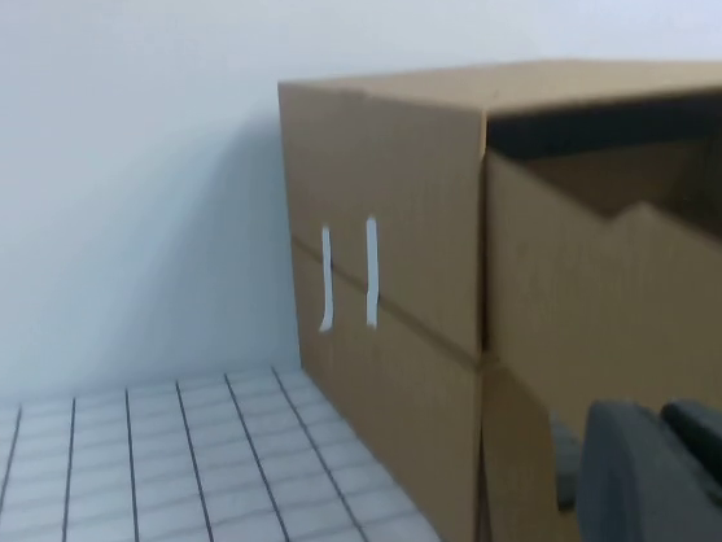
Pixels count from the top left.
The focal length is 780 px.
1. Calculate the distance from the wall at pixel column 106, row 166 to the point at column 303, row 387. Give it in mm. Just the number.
258
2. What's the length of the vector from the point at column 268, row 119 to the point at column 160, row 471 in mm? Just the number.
301
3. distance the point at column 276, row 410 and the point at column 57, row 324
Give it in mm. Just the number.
206
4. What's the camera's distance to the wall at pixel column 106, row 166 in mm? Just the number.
650
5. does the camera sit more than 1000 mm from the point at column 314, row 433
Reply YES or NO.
NO
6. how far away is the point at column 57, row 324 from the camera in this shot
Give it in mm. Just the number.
685
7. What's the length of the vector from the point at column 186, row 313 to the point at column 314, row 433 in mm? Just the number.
172
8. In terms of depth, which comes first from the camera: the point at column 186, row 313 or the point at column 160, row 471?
point at column 160, row 471
